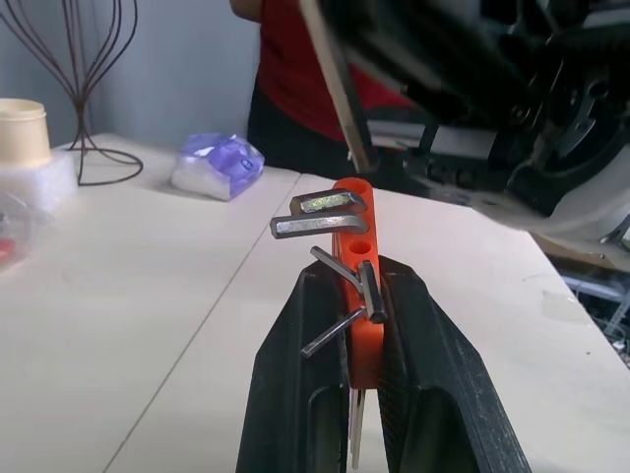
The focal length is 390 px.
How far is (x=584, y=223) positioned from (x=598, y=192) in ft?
0.05

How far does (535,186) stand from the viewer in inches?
4.05

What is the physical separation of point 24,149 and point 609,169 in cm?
49.1

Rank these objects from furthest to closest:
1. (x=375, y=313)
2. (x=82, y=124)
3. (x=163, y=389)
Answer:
(x=82, y=124), (x=163, y=389), (x=375, y=313)

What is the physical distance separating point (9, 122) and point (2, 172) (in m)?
0.05

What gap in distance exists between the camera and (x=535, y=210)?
0.11 meters

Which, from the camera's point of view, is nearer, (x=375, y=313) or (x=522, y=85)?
(x=375, y=313)

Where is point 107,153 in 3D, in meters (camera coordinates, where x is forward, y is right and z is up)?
(0.622, -0.335, 0.140)

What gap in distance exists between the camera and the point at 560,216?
11.2 centimetres

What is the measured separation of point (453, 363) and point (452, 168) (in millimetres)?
61

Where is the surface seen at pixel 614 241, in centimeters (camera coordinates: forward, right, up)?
(14.7, 11.4, -0.1)

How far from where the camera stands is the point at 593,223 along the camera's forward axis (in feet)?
0.41

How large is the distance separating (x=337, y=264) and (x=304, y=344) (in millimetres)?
20

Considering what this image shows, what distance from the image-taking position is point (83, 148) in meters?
0.58

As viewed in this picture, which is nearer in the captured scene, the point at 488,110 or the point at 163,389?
the point at 488,110

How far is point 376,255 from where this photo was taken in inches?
3.23

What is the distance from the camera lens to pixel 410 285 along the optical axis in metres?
0.08

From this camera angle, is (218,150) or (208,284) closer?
(208,284)

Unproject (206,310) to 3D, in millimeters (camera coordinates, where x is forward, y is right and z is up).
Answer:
(339, -95, -62)

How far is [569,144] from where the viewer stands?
10.0 centimetres

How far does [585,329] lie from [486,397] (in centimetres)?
44.3

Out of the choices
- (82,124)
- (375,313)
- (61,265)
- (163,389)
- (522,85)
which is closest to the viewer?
(375,313)

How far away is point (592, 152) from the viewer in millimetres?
99
